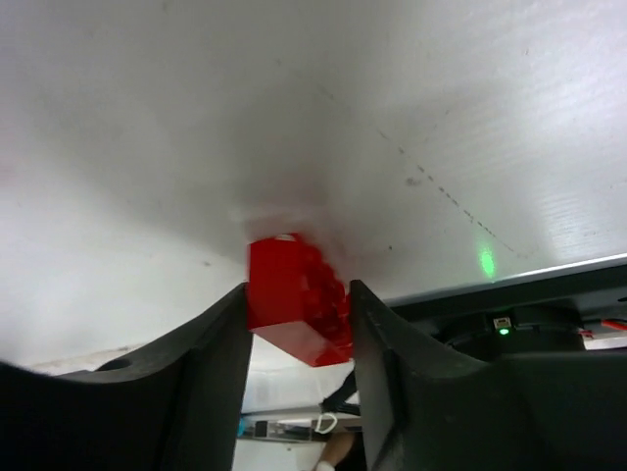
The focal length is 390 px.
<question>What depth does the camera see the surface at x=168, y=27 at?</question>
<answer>2.8 inches, roughly.</answer>
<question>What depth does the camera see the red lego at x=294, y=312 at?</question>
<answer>5.0 inches, roughly.</answer>
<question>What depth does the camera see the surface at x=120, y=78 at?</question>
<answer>3.1 inches, roughly.</answer>
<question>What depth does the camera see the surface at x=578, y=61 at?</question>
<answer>3.0 inches, roughly.</answer>
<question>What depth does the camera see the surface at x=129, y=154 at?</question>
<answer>4.0 inches, roughly.</answer>
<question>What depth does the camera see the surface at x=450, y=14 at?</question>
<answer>2.7 inches, roughly.</answer>
